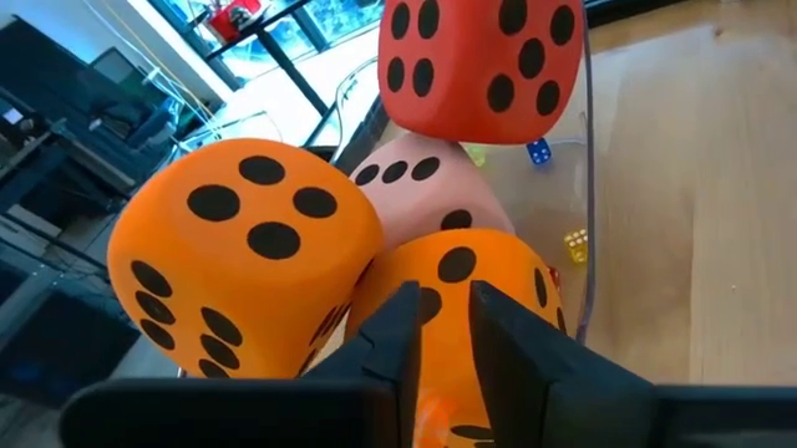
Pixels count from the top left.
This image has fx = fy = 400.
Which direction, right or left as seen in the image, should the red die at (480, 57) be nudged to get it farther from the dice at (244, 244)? right
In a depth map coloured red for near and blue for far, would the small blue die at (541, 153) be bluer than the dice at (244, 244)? yes
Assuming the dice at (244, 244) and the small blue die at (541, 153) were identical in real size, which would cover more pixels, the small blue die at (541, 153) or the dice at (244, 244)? the dice
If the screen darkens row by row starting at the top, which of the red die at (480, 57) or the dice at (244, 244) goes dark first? the red die
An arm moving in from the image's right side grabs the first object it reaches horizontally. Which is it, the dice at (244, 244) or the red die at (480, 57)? the red die
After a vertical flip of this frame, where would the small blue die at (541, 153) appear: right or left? right
